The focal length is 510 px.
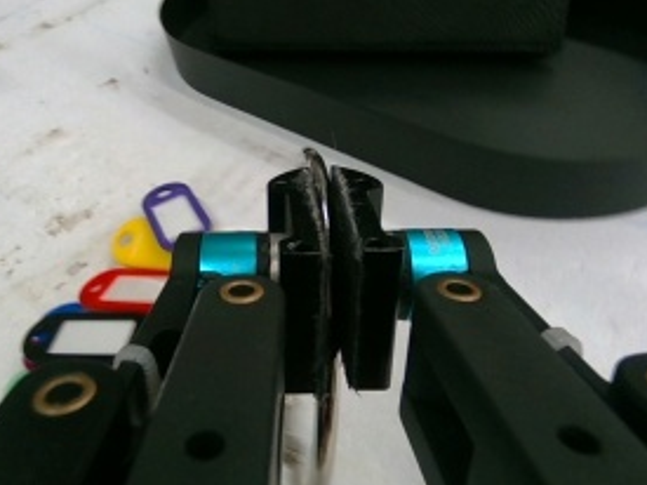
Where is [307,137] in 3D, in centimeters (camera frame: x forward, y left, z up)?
(24.2, 0.8, 5.0)

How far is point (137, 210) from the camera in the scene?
22.2 centimetres

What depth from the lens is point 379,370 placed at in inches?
3.57

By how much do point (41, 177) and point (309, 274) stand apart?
21.5 cm

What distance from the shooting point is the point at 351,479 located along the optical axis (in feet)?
0.47

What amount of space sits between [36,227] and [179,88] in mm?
114

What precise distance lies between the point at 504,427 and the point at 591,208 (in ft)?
0.53

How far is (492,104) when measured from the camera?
0.805 feet

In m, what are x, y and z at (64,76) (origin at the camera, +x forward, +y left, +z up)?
(0.311, 0.165, 0.106)

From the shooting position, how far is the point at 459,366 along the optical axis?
0.211 feet

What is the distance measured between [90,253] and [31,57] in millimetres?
207

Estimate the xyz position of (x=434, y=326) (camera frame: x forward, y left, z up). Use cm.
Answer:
(7.2, -1.5, -1.2)

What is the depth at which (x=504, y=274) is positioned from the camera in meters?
0.18

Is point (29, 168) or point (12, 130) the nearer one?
point (29, 168)

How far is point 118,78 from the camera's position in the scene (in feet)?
0.98

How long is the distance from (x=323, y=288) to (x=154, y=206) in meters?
0.16

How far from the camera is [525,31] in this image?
25.3cm

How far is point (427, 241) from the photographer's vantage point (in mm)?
93

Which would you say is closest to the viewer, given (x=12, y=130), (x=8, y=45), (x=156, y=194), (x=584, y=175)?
(x=584, y=175)

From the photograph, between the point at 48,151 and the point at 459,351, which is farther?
the point at 48,151

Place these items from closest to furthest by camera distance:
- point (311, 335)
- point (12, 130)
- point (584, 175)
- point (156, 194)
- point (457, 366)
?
point (457, 366)
point (311, 335)
point (584, 175)
point (156, 194)
point (12, 130)

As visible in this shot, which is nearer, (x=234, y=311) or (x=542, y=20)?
(x=234, y=311)

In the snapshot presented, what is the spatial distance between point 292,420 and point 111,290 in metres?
0.09
